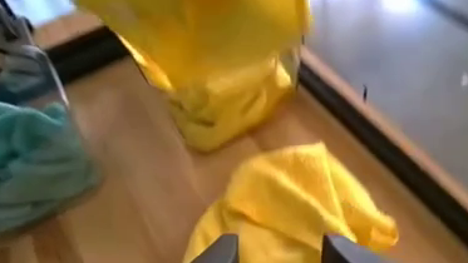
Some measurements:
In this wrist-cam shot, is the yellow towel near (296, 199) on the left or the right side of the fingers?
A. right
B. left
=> A.
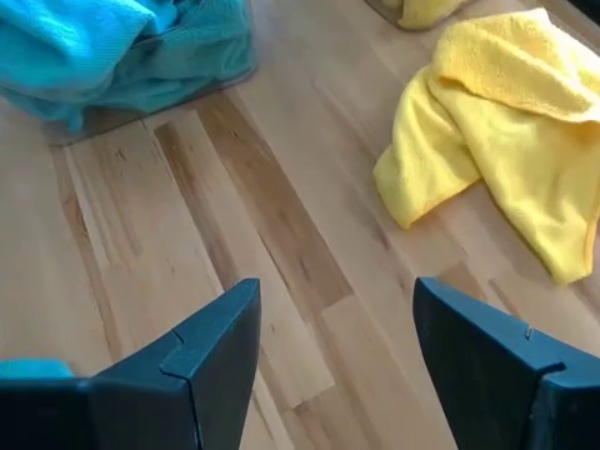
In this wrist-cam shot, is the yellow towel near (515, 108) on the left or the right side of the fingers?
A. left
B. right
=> B.
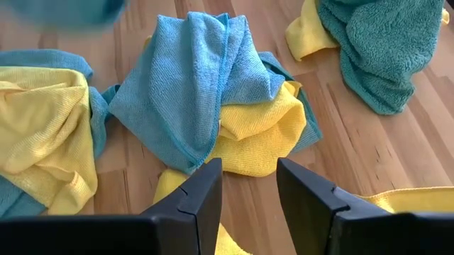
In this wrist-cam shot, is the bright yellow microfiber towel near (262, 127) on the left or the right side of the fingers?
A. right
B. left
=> A.
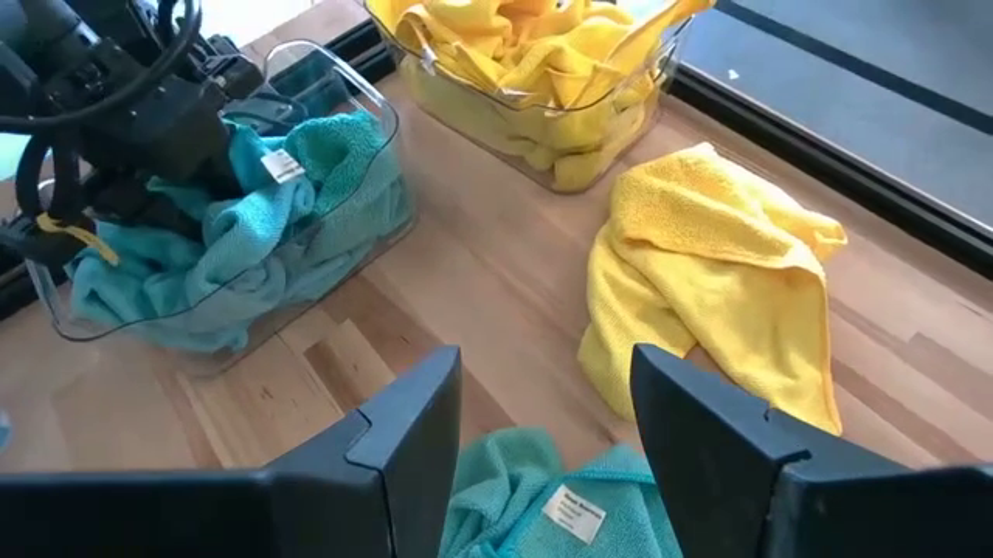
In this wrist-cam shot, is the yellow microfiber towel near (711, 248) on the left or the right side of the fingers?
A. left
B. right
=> B.
